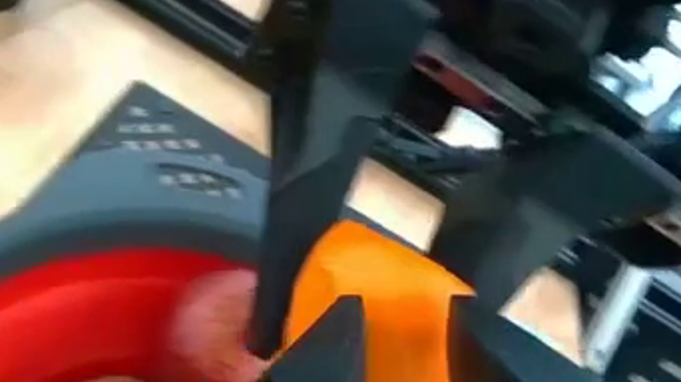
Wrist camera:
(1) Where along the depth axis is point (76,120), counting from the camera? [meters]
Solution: 0.509 meters
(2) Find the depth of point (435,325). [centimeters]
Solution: 11.9 centimeters
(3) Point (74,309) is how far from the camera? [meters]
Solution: 0.195 meters
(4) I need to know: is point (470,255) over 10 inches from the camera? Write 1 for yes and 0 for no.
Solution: 0
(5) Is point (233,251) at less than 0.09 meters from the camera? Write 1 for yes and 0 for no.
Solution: 0
